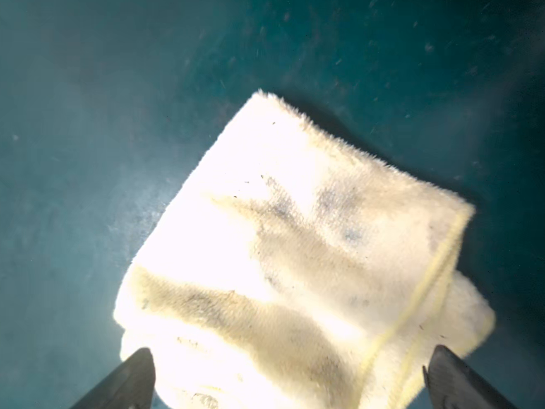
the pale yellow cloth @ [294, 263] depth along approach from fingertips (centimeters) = 5.7
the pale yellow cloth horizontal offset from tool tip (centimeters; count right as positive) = 0.4
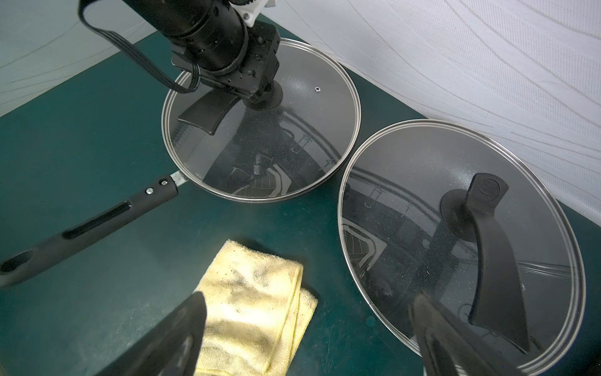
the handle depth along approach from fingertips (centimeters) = 17.7
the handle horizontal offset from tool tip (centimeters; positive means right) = -10.8
